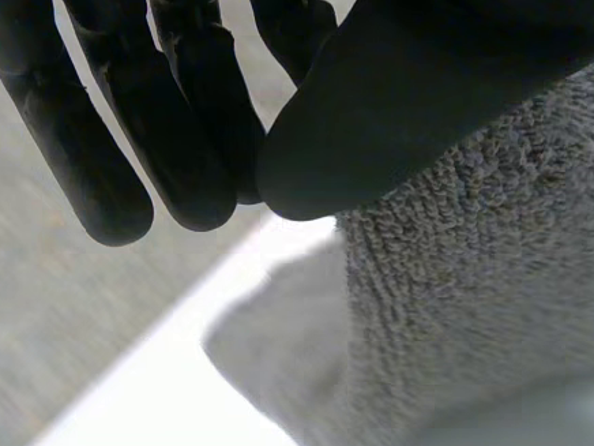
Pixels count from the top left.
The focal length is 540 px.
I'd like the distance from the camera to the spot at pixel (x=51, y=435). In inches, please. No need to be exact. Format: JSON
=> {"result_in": 25}
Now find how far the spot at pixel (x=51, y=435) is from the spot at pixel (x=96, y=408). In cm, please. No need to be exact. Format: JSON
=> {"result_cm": 9}
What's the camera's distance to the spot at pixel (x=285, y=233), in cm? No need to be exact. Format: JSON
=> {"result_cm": 62}
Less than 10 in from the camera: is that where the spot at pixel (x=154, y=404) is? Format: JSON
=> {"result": false}
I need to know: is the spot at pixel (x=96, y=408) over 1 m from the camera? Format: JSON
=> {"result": false}
